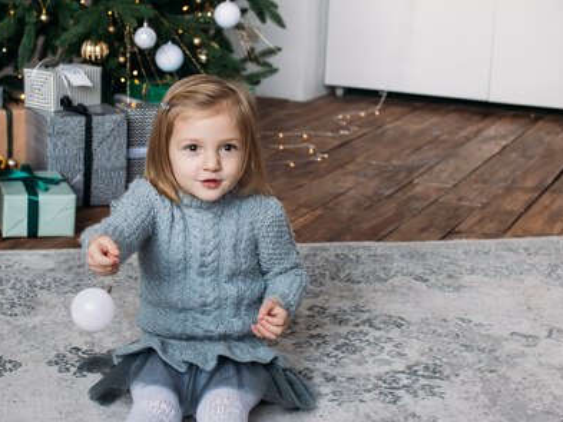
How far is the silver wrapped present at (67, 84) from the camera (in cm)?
310.4
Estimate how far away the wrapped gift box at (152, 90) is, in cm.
341.8
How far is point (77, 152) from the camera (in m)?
3.035
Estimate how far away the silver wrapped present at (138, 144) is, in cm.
313.7
